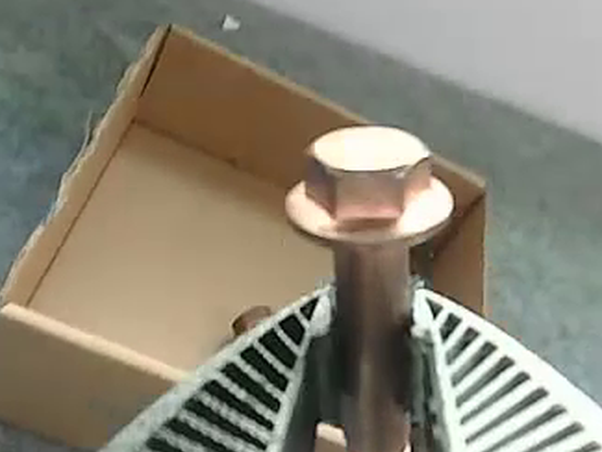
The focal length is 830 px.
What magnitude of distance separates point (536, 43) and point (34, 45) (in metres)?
0.284

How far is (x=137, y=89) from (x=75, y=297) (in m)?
0.085

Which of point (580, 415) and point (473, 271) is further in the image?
point (473, 271)

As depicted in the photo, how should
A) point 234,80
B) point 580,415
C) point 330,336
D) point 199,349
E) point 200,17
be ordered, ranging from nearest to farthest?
point 580,415
point 330,336
point 199,349
point 234,80
point 200,17

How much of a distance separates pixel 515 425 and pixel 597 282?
0.374 m

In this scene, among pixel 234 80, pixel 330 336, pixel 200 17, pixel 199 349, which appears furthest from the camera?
pixel 200 17

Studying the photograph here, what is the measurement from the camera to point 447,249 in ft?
1.234

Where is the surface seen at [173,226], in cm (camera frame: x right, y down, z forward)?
(-5.0, 0.0, 34.1)

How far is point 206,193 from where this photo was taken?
360 millimetres

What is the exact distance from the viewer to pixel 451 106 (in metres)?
0.491

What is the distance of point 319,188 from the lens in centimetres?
10.3

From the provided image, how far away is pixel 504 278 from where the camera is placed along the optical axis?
1.344 feet

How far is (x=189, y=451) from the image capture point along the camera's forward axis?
0.095 metres

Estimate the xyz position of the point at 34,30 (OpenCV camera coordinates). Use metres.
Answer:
(-0.117, -0.087, 0.385)

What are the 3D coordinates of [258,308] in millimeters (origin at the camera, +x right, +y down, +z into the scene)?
(-15, 30, 307)

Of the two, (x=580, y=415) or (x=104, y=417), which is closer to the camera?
(x=580, y=415)

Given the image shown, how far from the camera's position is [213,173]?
36.9 cm

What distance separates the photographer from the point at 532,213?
455 millimetres

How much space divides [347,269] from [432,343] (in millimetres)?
15

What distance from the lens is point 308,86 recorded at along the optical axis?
0.445 meters

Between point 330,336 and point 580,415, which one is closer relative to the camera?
point 580,415

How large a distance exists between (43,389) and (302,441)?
16.5 centimetres

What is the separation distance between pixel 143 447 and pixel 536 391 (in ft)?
0.146
